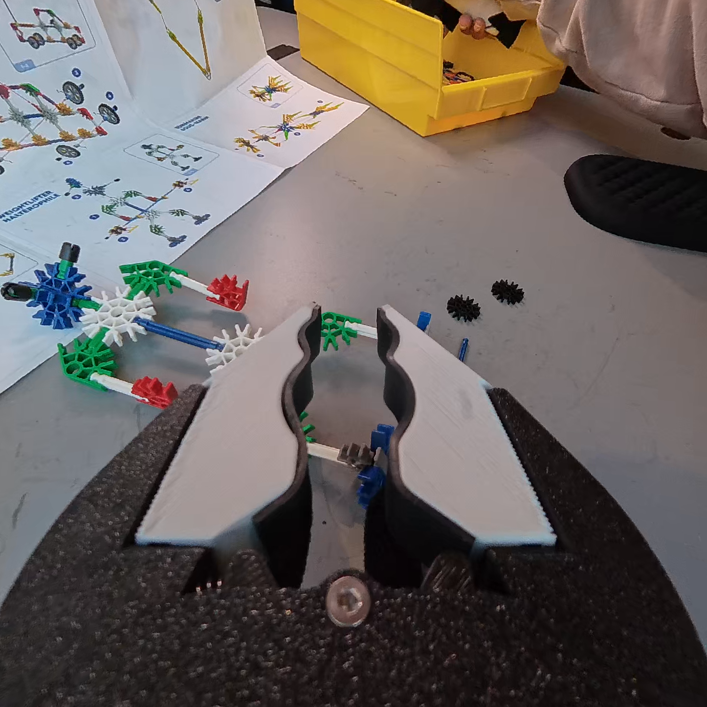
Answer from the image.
Operator: Estimate depth: the beige sleeve at (673, 10). Use millimetres. Format: JSON
Robot: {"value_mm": 326}
Operator: Please determine how far apart the beige sleeve at (673, 10) and the large white instruction sheet at (38, 85) are. Use millimetres. Format: JSON
Robot: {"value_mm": 529}
Operator: Figure out whether the large white instruction sheet at (38, 85) or the spot at pixel (174, 690) is nearer the camera. Format: JSON
Robot: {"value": "spot at pixel (174, 690)"}
Operator: please estimate depth for the bin at (368, 34)
Use millimetres. Format: JSON
Robot: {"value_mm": 422}
Operator: What depth does the camera see the spot at pixel (399, 63) at (millimetres)? Format: JSON
Robot: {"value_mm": 407}
